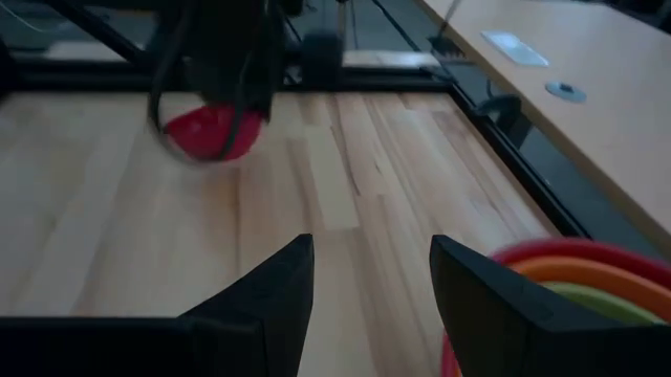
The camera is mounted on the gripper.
How far is the spot at pixel column 475, row 218 from me, looking through this camera? Round it.
about 42 centimeters

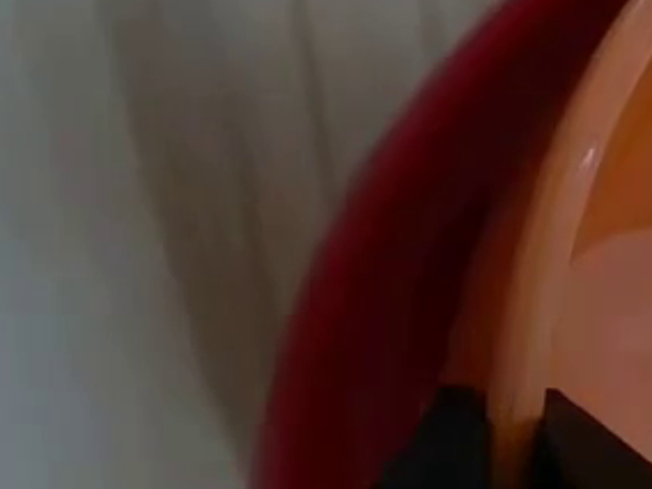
How far is the spot at pixel column 322, row 152 from me, looking through this camera? Round it.
about 22 centimeters

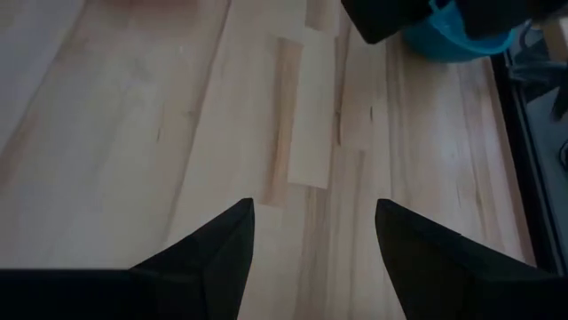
How far is the spot at pixel column 43, row 93 from me, looking through this camera? Round it.
about 25 centimeters

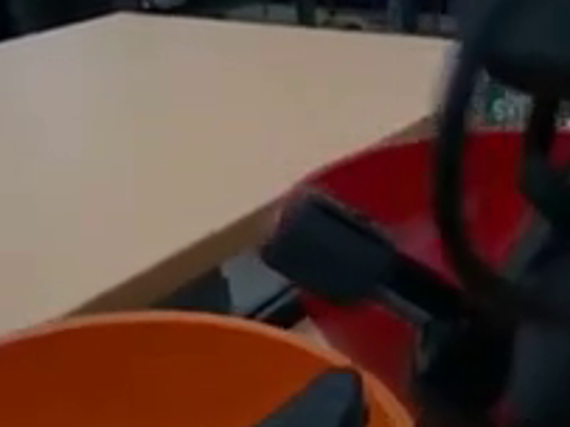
How far is the spot at pixel column 102, row 88 from me, looking through this camera? Round it.
about 115 centimeters

